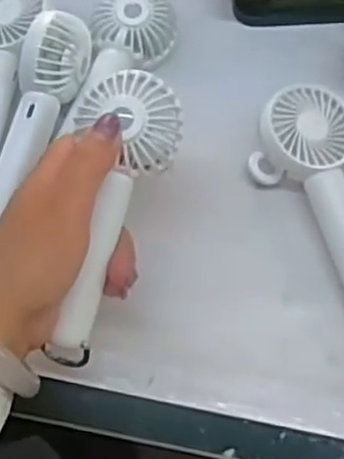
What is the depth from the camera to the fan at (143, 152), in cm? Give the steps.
Edges: (162, 79), (46, 355)
Physical size across the line of sight: about 15.6 cm
Size in the image = sqrt((162 - 46)^2 + (355 - 79)^2) = 299 px
Focal length: about 710 px
Distance = focal length * physical size / size in the image = 710 * 15.6 / 299 = 37.0 cm
